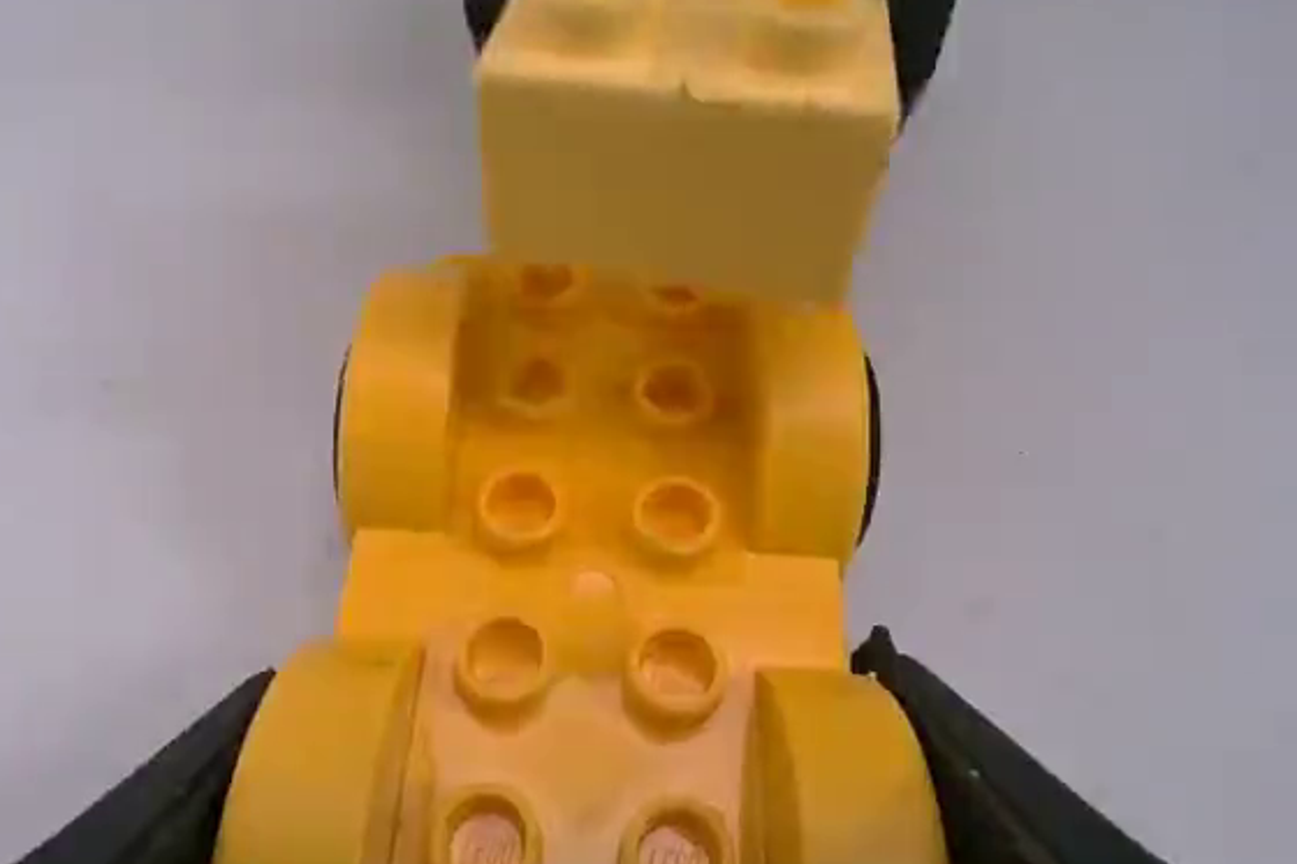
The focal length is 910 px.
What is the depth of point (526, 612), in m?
0.087
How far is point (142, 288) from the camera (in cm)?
14.2
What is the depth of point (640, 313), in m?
0.111
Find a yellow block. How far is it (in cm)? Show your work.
Pixel: (691, 107)
Opposite edges: (477, 77), (898, 104)
Size in the image = √((898 - 477)² + (104 - 77)²) = 422 px
Actual size ≈ 3.1 cm
Depth = focal length × actual size / size in the image = 910 × 3.1 / 422 = 6.7 cm
